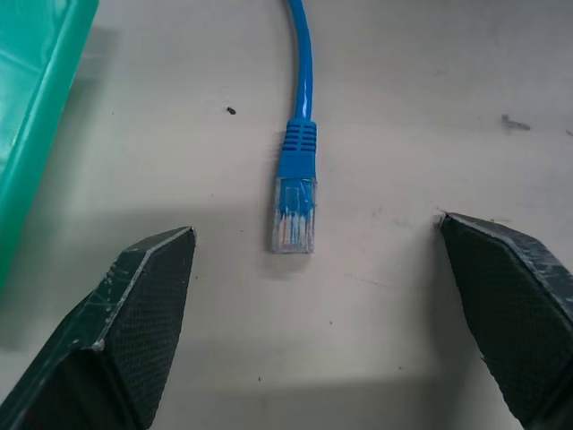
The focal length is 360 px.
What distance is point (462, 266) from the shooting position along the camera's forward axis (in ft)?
0.28

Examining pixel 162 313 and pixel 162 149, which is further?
pixel 162 149

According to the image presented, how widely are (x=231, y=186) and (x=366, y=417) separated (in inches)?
2.85

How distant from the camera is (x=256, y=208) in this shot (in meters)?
0.10

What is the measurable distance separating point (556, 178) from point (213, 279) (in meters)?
0.11

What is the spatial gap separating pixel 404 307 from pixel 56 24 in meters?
0.12

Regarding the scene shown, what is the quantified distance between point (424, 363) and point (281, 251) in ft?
0.15

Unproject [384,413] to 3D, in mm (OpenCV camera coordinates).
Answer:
(24, 49, 87)

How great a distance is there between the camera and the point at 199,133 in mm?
113

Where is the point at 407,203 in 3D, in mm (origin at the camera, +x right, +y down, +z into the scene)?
(36, -4, 105)

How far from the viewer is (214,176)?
10.9 cm

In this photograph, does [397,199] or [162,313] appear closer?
[162,313]

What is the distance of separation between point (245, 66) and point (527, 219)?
3.94 inches

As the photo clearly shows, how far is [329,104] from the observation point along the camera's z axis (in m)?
0.11

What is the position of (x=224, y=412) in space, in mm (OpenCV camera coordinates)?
(-16, 50, 89)

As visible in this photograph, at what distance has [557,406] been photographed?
0.06 metres

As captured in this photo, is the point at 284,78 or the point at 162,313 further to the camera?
the point at 284,78

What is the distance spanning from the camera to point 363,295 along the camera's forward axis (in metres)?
0.10

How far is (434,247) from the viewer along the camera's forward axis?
10.0cm

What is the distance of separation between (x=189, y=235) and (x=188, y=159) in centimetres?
2.9

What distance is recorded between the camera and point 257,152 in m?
0.11
